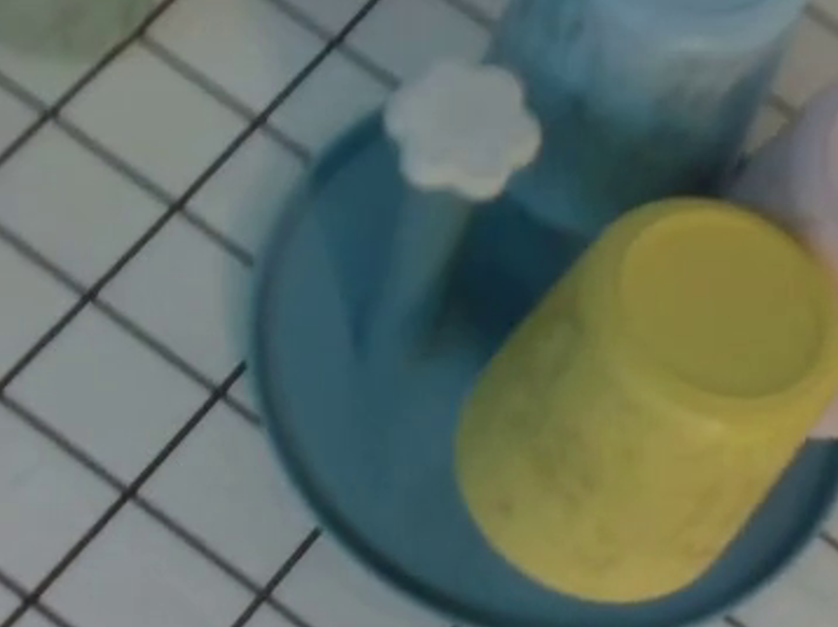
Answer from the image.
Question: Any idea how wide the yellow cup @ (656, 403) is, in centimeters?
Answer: about 6.4 centimeters

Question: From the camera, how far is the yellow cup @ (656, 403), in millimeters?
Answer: about 281 millimeters

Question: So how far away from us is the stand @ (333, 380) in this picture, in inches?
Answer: about 16.7 inches

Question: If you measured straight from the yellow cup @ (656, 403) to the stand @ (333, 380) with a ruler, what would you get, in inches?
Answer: about 6.4 inches

